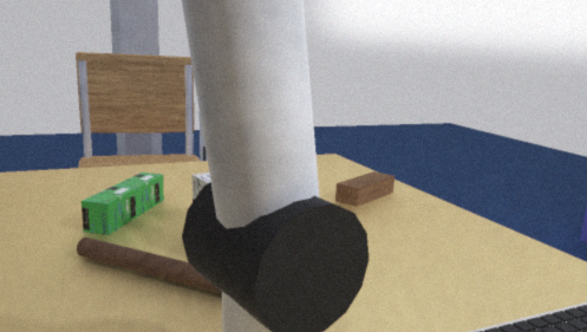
What is the depth value of the block at (364, 188) (inches)? A rough figure will do. Leave out the unit.

38

Work out how far the box at (122, 203) is from the camera's viewpoint. Measure in inches. A rough figure will do. Leave out the unit.

32

Quick check: how far is the box at (122, 203) from the block at (364, 188) (inches)? A rough figure will do. Leave out the unit.

16

Between the surface at (569, 326) and the surface at (113, 190), which is nearer the lens?

surface at (569, 326)

how far away is the surface at (248, 307) from the camera in this shot
Measure in inches. A rough figure will do. Leave out the unit.

13

How far into the scene is the surface at (325, 178), counting from the camera (inches)? A rough figure will do. Leave out the unit.

44

How much is the distance from the surface at (519, 269) to the surface at (248, 307) (inches)? A rough figure will do. Leave out the unit.

19

